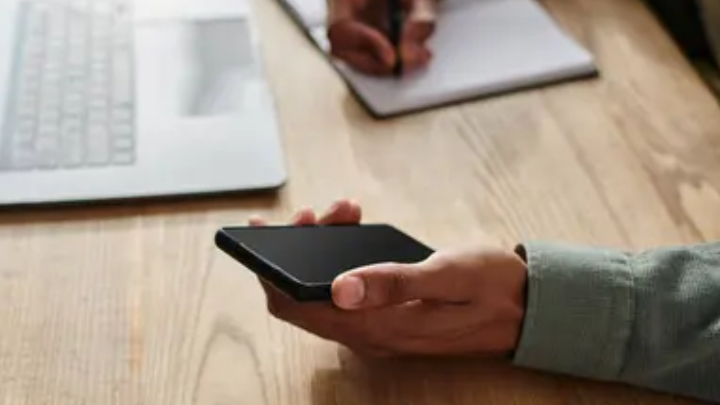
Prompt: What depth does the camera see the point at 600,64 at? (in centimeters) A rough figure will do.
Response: I'd say 152 cm.

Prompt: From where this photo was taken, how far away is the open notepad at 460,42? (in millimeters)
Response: Close to 1551 mm.

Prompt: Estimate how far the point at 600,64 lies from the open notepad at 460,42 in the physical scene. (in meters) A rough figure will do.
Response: Roughly 0.12 m in a straight line.

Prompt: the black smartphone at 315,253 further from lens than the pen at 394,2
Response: no

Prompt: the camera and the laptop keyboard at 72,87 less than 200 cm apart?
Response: yes

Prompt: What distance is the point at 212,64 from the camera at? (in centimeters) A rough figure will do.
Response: 154 cm, roughly.

